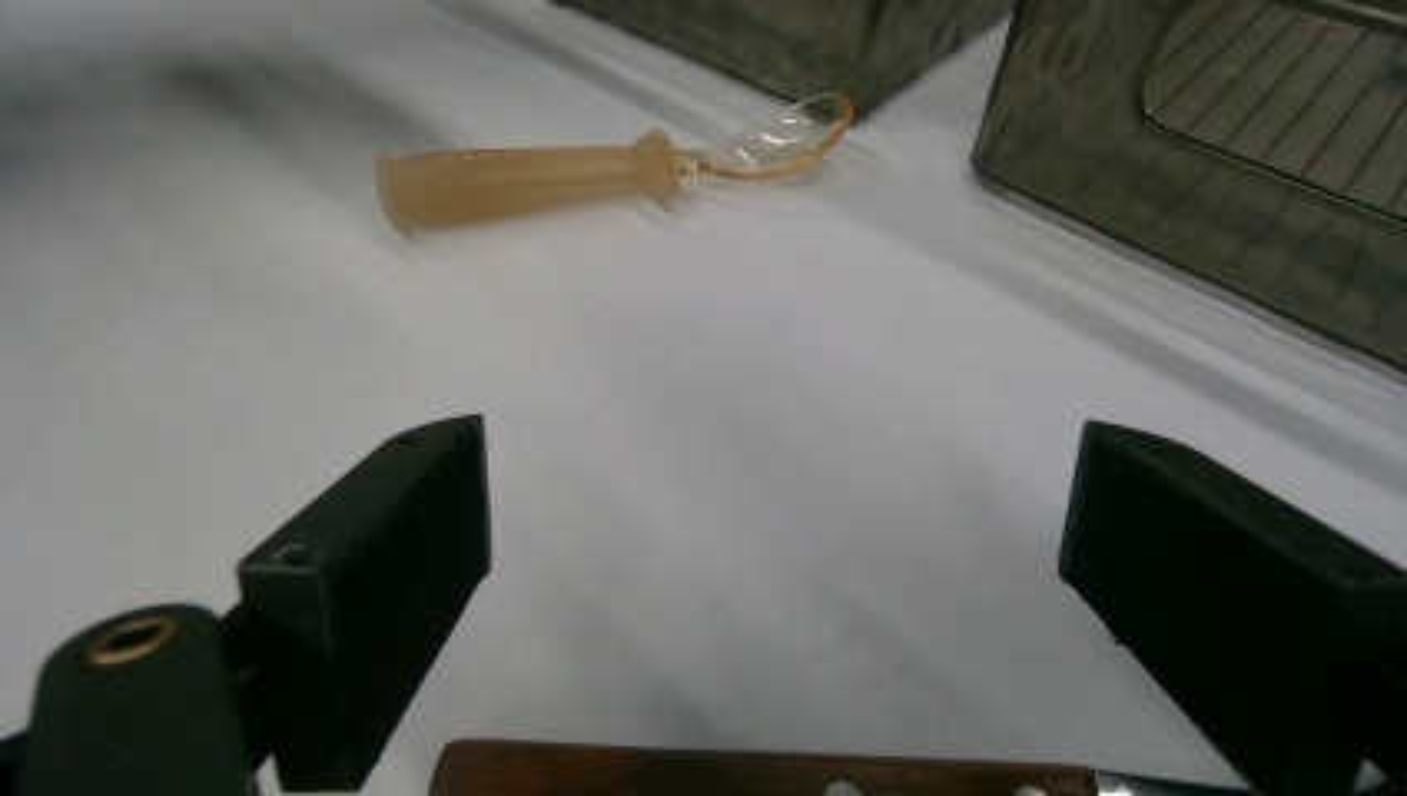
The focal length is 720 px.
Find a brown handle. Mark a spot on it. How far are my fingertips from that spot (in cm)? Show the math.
Where the fingertips would meet: pixel (759, 440), depth ≈ 11.2 cm
Brown handle: pixel (446, 190), depth ≈ 19.2 cm
Forward = object depth - fingertip depth = 19.2 - 11.2 = 8.0 cm
Right of the fingertips ≈ -7.7 cm
Down from the fingertips ≈ -6.2 cm
Straight-line distance = √(forward² + right² + down²) = √(8.0² + (-7.7)² + (-6.2)²) = 12.7 cm
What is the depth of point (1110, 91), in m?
0.159
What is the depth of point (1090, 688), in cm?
12.0
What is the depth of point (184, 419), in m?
0.163
